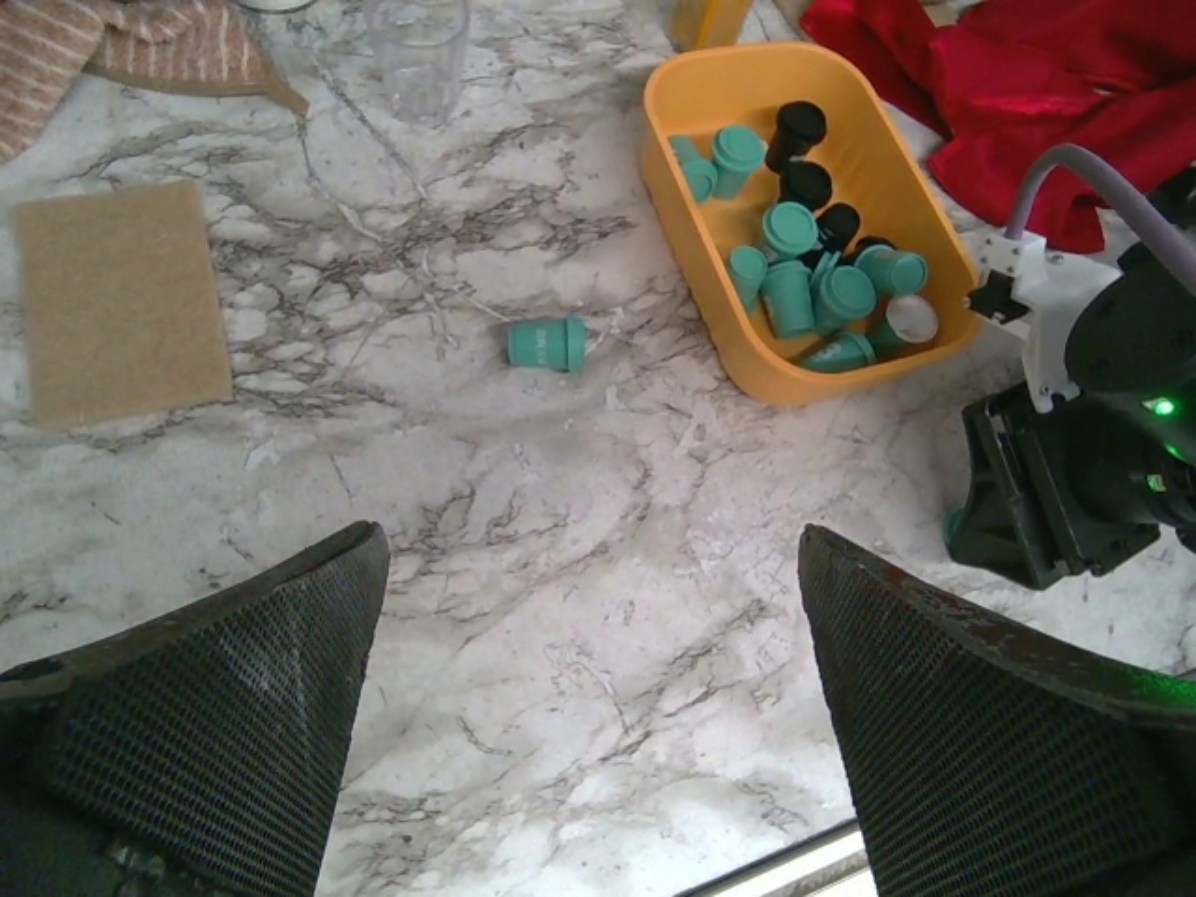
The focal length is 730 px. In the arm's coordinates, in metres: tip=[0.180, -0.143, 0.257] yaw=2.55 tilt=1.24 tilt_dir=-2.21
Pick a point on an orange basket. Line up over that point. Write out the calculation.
Orange basket: at (703, 92)
Going straight down, the gripper lands at: (509, 655)
Gap right in the image ~ 0.112 m
Gap up in the image ~ 0.367 m
Image right, in the arm's axes = (cos(yaw), sin(yaw)) = (cos(2.55), sin(2.55)) = (-0.830, 0.558)
Image up, in the arm's axes = (-sin(yaw), cos(yaw)) = (-0.558, -0.830)
Move = gap right * image right + gap up * image up = 0.112 * (-0.830, 0.558) + 0.367 * (-0.558, -0.830) = (-0.298, -0.242) m
Goal = tip + move = (0.180, -0.143) + (-0.298, -0.242) = (-0.118, -0.385) m
Distance to move = sqrt((-0.298)**2 + (-0.242)**2) = 0.384 m
Lined up before moving (within 0.02 m)? 0.384 >= 0.02, so no
